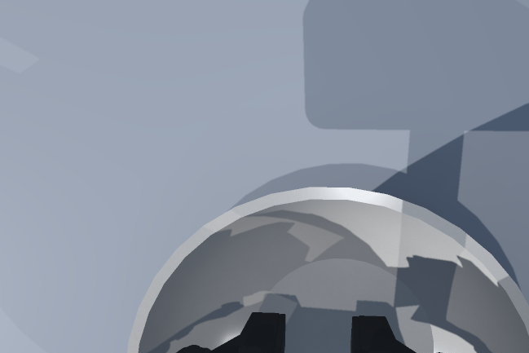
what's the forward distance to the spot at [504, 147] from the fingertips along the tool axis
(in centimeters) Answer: 2.6cm.
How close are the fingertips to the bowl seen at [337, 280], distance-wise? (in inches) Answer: 0.7in.
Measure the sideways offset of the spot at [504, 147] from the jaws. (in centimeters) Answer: 5.6cm right.
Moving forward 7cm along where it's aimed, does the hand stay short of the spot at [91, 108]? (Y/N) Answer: N.
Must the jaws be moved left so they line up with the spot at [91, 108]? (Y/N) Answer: Y.
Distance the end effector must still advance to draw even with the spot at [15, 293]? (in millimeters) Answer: 26mm.
